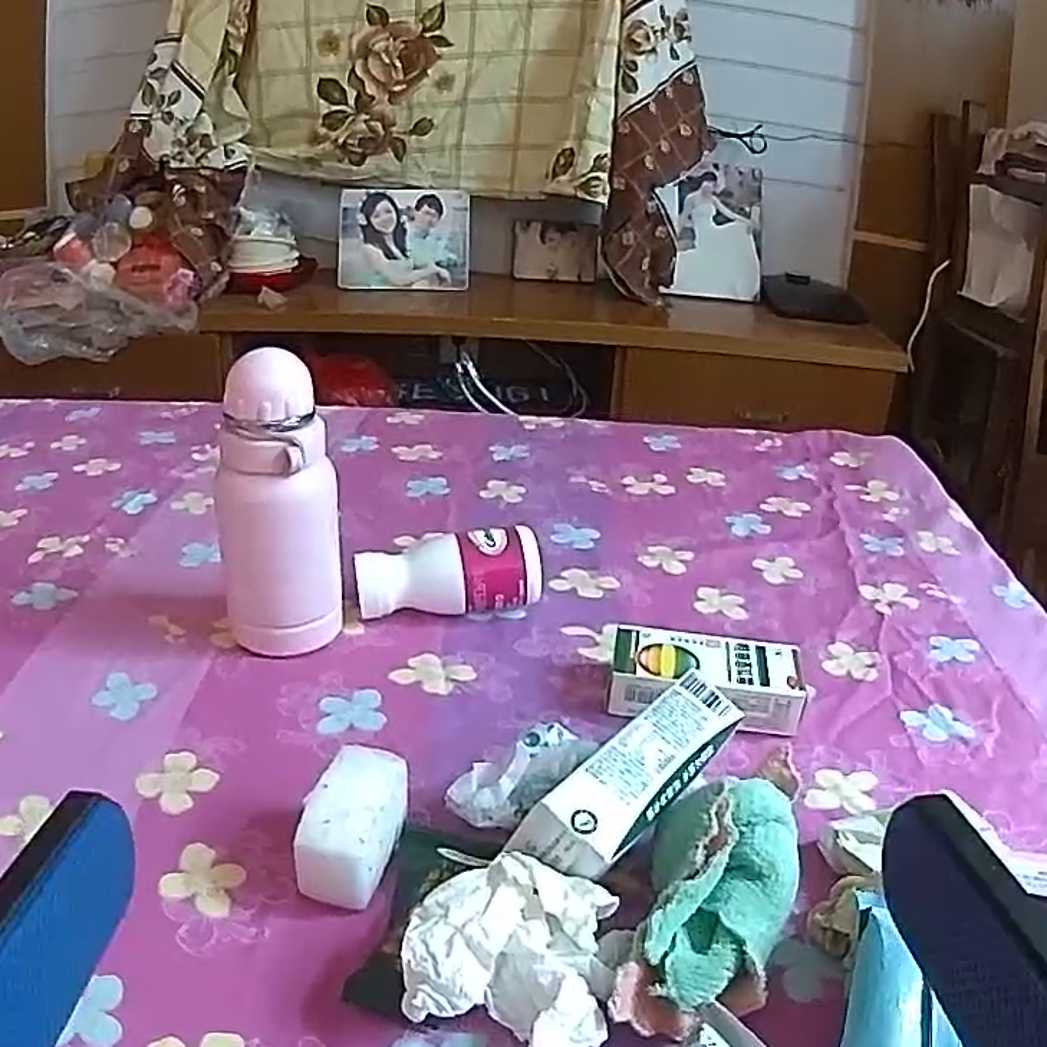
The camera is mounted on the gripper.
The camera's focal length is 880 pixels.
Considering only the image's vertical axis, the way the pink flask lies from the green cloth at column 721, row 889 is up.
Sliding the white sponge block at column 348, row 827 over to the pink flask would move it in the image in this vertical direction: up.
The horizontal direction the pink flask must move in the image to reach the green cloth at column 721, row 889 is right.
